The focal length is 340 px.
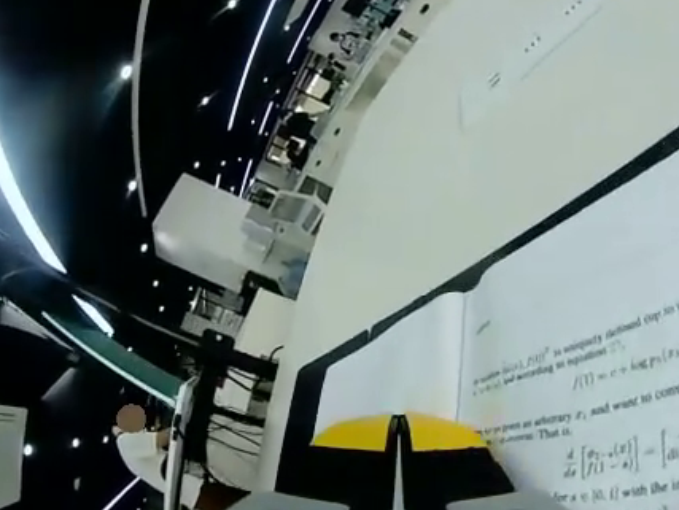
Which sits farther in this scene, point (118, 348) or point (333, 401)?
point (118, 348)

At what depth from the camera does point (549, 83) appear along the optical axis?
0.14m

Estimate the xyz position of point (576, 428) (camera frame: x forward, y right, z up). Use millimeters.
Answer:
(57, 55, -42)

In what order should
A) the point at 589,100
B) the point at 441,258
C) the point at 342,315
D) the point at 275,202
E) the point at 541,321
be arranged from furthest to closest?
the point at 275,202 > the point at 342,315 > the point at 441,258 > the point at 589,100 > the point at 541,321

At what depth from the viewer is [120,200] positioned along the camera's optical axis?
11.061ft

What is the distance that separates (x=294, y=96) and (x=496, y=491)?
582.7 cm

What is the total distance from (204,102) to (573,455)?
517.9 cm

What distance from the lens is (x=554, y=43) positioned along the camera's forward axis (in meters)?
0.14

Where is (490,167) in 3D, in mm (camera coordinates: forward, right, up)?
(166, 81, 49)

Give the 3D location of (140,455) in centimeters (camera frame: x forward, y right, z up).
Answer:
(157.3, -132.3, -121.6)

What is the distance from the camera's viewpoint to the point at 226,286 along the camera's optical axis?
4.79m

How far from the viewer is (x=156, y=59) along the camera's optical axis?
281.7 cm

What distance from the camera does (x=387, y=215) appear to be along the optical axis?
0.30 meters

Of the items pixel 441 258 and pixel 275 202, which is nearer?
pixel 441 258

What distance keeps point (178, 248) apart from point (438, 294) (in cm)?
477.0

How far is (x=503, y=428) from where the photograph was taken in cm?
7.9

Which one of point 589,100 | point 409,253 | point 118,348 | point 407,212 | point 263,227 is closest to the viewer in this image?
point 589,100

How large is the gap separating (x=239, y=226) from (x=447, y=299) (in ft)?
14.72

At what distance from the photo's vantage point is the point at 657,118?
0.07 metres

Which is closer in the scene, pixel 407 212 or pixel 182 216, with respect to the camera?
pixel 407 212

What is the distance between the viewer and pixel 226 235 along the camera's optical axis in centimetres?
428.2

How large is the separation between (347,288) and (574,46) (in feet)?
0.91
